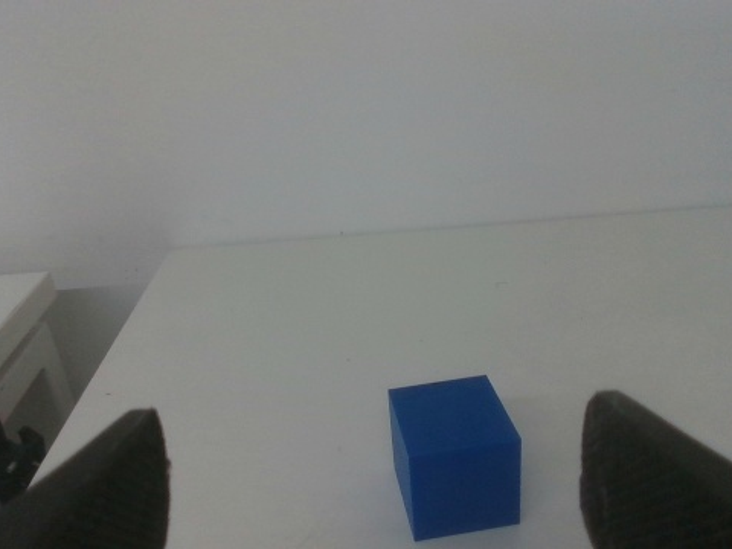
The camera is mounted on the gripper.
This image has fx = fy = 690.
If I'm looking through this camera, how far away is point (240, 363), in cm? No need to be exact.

That's 47 cm.

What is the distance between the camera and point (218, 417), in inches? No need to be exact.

The camera is 17 in from point (218, 417).

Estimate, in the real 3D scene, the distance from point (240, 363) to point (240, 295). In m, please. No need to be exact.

Roughly 0.11 m in a straight line.

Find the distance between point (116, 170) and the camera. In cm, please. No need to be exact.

63 cm.

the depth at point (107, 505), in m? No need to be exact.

Around 0.09 m.

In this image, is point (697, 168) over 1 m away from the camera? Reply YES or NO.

NO.

